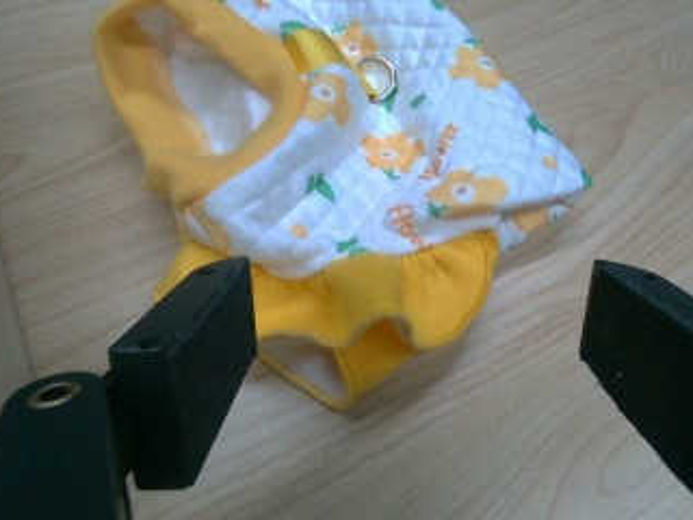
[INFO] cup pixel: not in the image
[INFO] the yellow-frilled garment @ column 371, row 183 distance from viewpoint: 0.186 m
